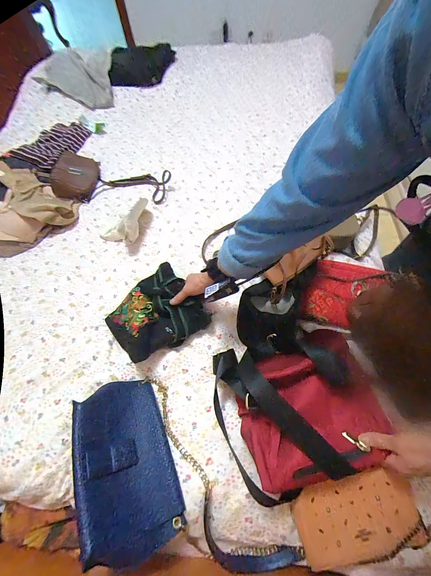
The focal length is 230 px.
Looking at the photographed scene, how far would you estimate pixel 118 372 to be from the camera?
558 mm

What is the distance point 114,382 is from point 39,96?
1.263 meters

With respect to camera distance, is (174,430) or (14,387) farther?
(14,387)

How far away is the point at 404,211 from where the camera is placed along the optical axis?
25.5 cm

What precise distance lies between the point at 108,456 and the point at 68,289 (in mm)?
460

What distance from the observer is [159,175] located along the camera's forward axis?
85.0 cm

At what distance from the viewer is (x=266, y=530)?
41.8cm

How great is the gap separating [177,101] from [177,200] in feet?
1.952

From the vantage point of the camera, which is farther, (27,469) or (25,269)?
(25,269)

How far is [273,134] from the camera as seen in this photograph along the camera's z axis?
0.943 m

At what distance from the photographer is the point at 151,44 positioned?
106.4 cm

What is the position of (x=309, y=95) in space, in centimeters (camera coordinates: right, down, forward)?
(45.2, -92.8, 111.4)

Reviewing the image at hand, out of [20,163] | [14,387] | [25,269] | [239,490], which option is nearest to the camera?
[239,490]

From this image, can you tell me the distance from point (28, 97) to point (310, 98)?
1283 millimetres

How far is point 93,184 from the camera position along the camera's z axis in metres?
0.844

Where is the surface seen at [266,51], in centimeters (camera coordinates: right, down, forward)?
(25.5, -118.9, 116.5)

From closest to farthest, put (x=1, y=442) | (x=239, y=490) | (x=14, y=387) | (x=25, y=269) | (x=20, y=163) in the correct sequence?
(x=239, y=490)
(x=1, y=442)
(x=14, y=387)
(x=25, y=269)
(x=20, y=163)

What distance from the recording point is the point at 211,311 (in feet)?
2.025

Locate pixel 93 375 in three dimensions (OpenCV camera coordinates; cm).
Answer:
(-29.0, 20.8, 55.1)

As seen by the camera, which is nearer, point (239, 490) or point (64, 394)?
point (239, 490)

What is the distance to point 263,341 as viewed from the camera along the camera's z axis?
1.926 feet

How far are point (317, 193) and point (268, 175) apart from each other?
2.165ft

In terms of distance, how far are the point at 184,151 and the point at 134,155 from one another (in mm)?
202
